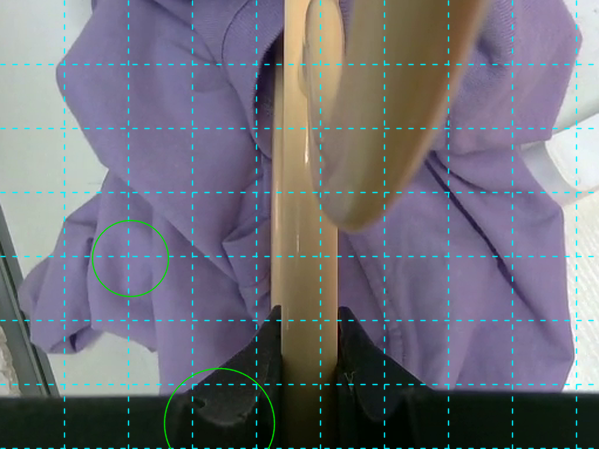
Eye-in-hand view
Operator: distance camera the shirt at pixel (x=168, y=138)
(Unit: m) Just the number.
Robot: 0.184
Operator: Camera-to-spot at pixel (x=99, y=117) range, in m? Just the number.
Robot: 0.188
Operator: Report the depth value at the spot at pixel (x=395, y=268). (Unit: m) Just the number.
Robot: 0.183
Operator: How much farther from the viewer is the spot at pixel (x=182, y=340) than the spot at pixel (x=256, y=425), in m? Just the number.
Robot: 0.130
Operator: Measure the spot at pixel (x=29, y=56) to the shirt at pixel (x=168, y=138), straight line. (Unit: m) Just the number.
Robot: 0.171
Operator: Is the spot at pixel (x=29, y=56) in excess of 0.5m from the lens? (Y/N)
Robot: N
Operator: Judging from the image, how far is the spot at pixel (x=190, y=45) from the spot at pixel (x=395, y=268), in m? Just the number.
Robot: 0.124
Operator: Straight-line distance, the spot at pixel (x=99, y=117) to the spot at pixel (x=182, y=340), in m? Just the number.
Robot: 0.096
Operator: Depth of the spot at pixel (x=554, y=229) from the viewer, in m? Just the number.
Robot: 0.187
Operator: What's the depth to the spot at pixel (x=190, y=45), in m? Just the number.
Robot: 0.194
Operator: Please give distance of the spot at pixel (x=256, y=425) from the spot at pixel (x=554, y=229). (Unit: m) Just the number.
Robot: 0.170
